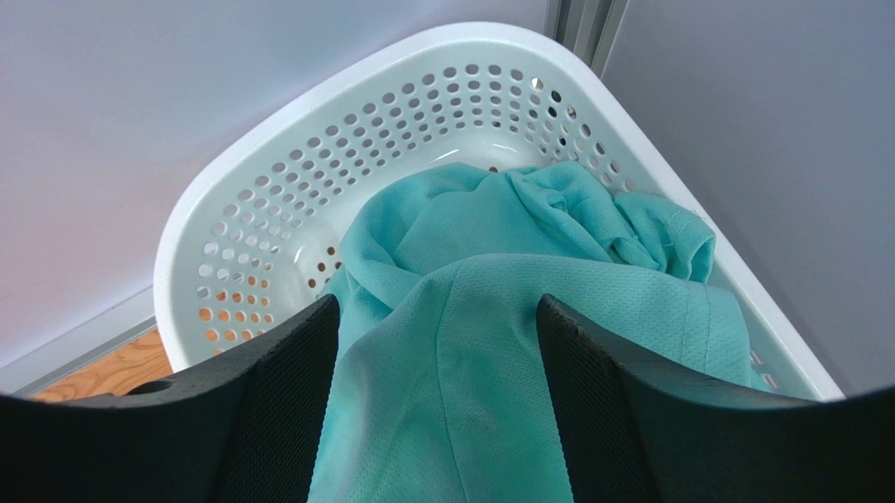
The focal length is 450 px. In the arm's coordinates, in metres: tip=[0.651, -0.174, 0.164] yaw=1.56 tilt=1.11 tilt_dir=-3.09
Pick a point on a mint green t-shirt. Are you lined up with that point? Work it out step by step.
Mint green t-shirt: at (504, 314)
Where the gripper would land if lowered straight down: (445, 306)
Offset right in the picture ≈ 0.021 m
Offset up in the picture ≈ -0.004 m
Picture right, in the arm's axes = (cos(yaw), sin(yaw)) = (cos(1.56), sin(1.56)) = (0.011, 1.000)
Picture up, in the arm's axes = (-sin(yaw), cos(yaw)) = (-1.000, 0.011)
Move = offset right × picture right + offset up × picture up = 0.021 × (0.011, 1.000) + (-0.004) × (-1.000, 0.011) = (0.004, 0.021) m
Target = tip + move = (0.651, -0.174) + (0.004, 0.021) = (0.655, -0.153) m
Length of the move = √(0.004² + 0.021²) = 0.021 m
Lined up (within 0.02 m)? 0.021 ≥ 0.02, so no
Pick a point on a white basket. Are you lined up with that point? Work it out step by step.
White basket: at (315, 157)
Where the gripper would land if lowered straight down: (445, 306)
Offset right in the picture ≈ -0.084 m
Offset up in the picture ≈ 0.092 m
Picture right, in the arm's axes = (cos(yaw), sin(yaw)) = (cos(1.56), sin(1.56)) = (0.011, 1.000)
Picture up, in the arm's axes = (-sin(yaw), cos(yaw)) = (-1.000, 0.011)
Move = offset right × picture right + offset up × picture up = -0.084 × (0.011, 1.000) + 0.092 × (-1.000, 0.011) = (-0.093, -0.083) m
Target = tip + move = (0.651, -0.174) + (-0.093, -0.083) = (0.558, -0.257) m
Length of the move = √((-0.093)² + (-0.083)²) = 0.125 m
Lined up (within 0.02 m)? 0.125 ≥ 0.02, so no
